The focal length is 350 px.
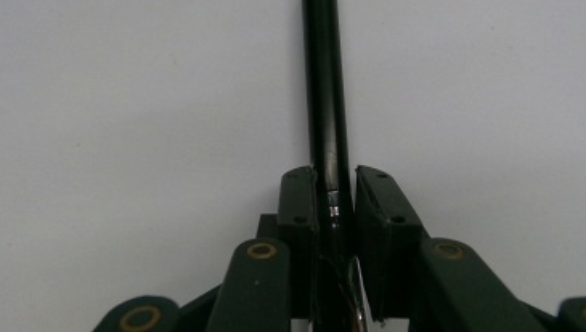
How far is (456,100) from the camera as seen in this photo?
0.12 metres

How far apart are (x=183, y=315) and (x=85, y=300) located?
6.6 centimetres

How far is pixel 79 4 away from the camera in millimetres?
122

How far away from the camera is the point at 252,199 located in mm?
111

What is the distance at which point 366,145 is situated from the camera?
0.11m

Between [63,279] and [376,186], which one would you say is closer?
[376,186]

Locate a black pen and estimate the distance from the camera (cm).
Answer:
(323, 80), 9.4 cm

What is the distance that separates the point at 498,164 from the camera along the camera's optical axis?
11.1 cm

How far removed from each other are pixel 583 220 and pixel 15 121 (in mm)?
187

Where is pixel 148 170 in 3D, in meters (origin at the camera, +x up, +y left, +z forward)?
(-0.002, 0.047, 0.113)

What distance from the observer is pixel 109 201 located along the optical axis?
0.367 feet

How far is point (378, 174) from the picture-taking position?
0.09 meters

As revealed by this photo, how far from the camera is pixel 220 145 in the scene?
0.11 metres

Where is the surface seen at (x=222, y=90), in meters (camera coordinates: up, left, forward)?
(0.025, 0.023, 0.117)

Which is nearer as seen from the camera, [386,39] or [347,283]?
[347,283]

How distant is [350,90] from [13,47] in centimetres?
11.5

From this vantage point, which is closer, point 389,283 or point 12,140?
point 389,283

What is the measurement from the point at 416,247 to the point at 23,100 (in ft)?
0.43
